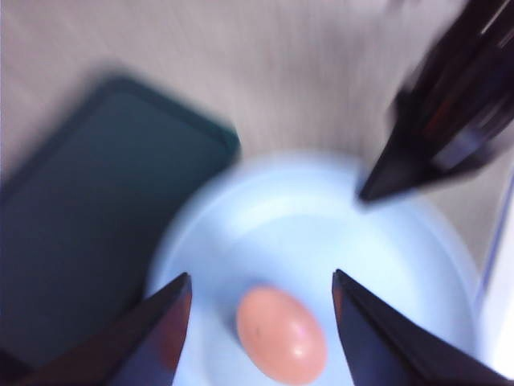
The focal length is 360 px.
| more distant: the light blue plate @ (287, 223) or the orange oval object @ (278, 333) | the light blue plate |
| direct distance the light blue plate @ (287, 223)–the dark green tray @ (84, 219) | 15.8 centimeters |
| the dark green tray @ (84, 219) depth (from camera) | 28.7 centimeters |
